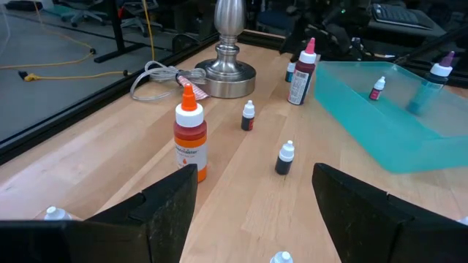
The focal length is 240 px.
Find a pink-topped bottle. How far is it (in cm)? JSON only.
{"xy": [304, 69], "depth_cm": 41.2}
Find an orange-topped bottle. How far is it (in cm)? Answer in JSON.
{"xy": [189, 123], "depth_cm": 23.2}
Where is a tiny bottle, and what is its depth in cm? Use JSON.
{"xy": [249, 108], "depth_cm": 35.8}
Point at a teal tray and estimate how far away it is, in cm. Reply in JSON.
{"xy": [414, 142], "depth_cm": 28.8}
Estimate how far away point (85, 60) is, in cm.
275.9
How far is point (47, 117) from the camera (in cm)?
33.2
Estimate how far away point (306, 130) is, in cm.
39.4
